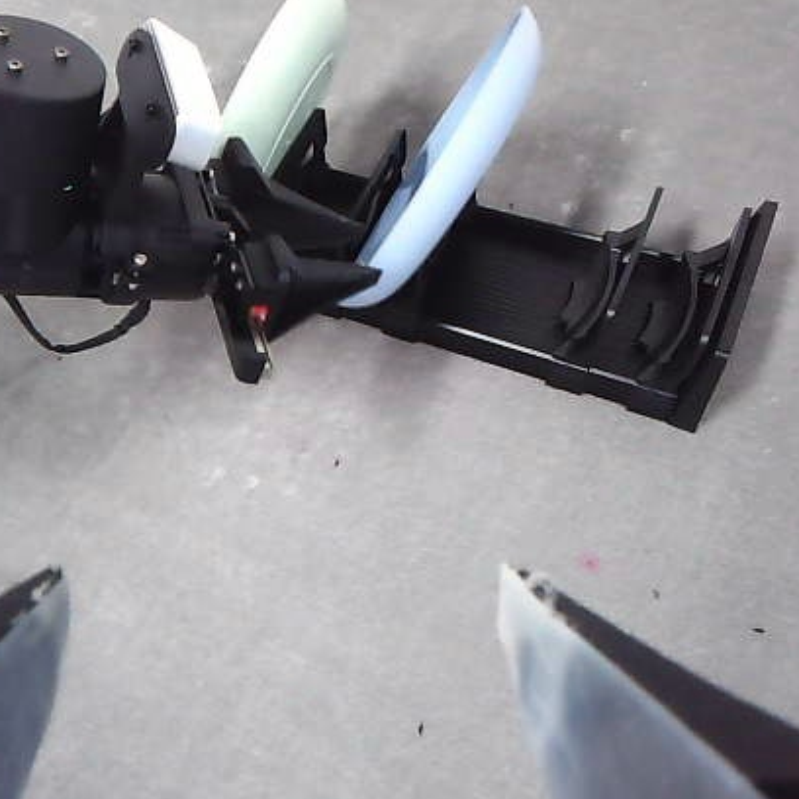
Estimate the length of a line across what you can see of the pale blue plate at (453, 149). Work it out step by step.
Actual span ≈ 16.7 cm
Opposite edges: (354, 308), (537, 33)
Apparent span = sqrt((537 - 354)^2 + (308 - 33)^2) = 330 px
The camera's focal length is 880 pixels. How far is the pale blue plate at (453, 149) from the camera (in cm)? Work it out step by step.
Depth = focal length * actual span / apparent span = 880 * 16.7 / 330 = 44.5 cm
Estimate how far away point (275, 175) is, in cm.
59.0
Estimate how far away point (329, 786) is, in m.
0.46
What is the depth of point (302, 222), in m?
0.45
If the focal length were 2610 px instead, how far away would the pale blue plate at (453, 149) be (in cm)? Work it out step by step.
Depth = focal length * actual span / apparent span = 2610 * 16.7 / 330 = 132.1 cm
